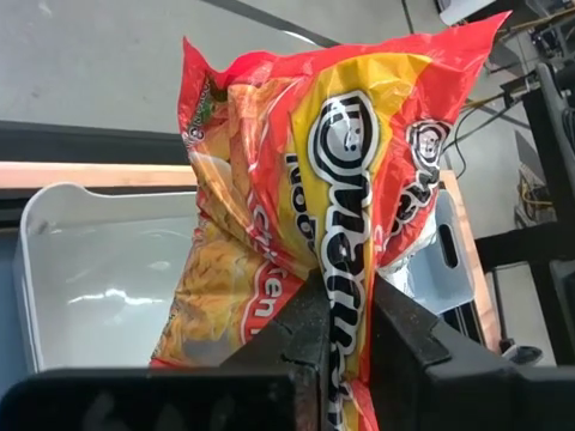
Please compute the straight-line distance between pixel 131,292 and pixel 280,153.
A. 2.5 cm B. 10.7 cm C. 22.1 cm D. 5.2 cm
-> C.
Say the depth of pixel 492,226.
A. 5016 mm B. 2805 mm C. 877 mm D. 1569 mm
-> B.
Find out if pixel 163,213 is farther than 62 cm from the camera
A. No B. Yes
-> A.
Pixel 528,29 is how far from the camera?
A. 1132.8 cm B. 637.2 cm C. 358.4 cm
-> C.
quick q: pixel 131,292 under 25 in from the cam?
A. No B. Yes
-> B.
